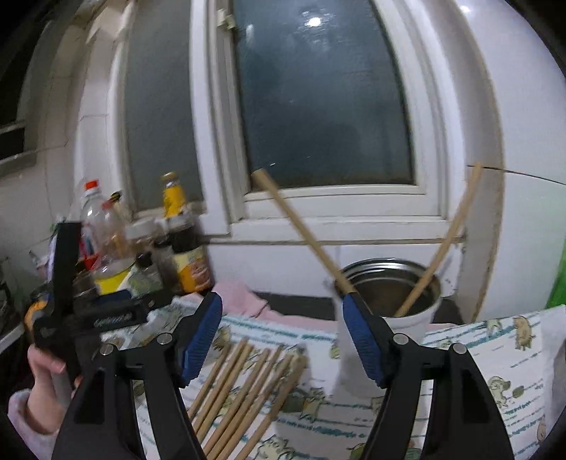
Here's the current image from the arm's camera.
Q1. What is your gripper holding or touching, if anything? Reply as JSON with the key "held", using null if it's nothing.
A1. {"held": null}

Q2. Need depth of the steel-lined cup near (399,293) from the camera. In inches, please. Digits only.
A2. 7.2

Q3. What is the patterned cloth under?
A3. The patterned cloth is under the white cup and the row of wooden sticks.

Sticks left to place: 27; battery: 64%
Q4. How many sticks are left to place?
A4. 27 sticks

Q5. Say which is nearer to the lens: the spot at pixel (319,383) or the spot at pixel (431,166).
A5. spot at pixel (319,383)

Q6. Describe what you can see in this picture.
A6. Two black gripper fingers reach over a patterned cloth with several wooden sticks lying on it and a white cup with two more sticks in it, with bottles, dark windows and a hand holding a black device behind.

